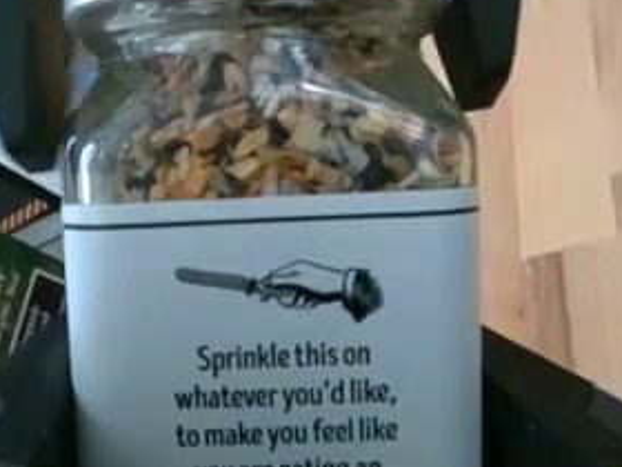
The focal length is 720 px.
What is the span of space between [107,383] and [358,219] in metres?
0.028

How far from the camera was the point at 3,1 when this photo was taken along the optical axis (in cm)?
7.7

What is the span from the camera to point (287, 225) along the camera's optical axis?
6.6cm

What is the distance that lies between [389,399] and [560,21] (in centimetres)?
38.5

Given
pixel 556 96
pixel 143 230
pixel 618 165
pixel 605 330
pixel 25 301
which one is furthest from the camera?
pixel 556 96

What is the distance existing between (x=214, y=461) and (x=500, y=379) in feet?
0.108

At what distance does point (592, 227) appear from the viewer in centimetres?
34.4

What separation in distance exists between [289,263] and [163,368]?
0.60 inches

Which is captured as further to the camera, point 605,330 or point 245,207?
point 605,330

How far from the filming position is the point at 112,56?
73 millimetres

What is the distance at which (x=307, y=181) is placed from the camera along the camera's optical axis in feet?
0.216

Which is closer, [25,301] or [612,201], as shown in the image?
[25,301]

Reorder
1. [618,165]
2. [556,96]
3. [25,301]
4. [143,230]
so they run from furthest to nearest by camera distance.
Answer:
[556,96], [618,165], [25,301], [143,230]

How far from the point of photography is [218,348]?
66mm

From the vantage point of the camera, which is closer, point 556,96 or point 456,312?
point 456,312

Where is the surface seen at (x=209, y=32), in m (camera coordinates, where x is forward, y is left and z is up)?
(0.067, 0.010, 0.019)

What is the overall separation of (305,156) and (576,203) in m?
0.314

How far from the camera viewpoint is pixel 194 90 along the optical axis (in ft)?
0.217

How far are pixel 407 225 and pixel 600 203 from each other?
30.5 cm

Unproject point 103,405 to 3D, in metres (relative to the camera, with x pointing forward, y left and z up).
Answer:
(0.070, 0.021, -0.017)

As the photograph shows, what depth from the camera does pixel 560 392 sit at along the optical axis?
3.12 inches

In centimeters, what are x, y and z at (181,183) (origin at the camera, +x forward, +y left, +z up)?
(6.5, 1.2, 0.5)

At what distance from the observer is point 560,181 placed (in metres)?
0.365
